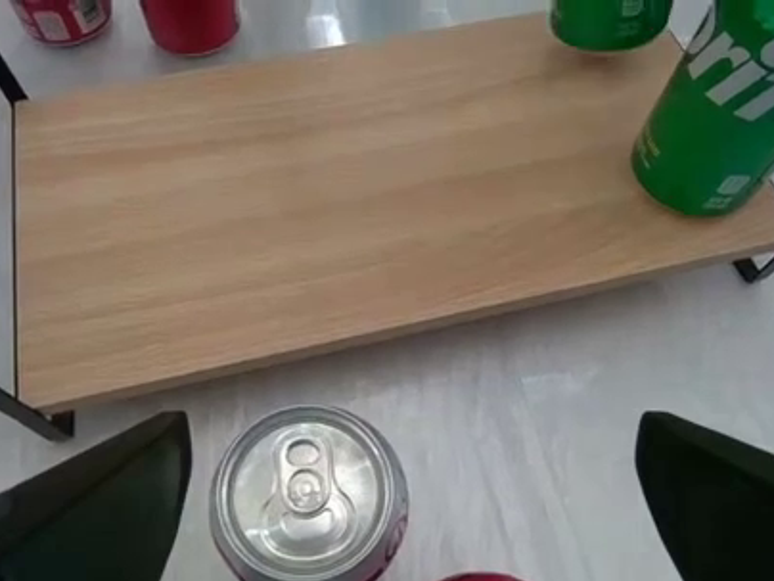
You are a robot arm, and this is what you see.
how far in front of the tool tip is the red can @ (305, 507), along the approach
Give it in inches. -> Around 2.4 in.
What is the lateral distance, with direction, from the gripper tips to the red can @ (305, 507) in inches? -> 1.0 in left.
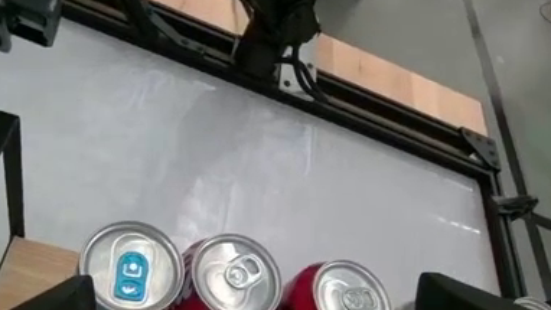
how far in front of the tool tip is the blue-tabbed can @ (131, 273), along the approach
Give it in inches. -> Around 4.4 in.
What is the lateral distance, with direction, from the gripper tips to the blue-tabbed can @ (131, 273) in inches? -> 2.0 in left.
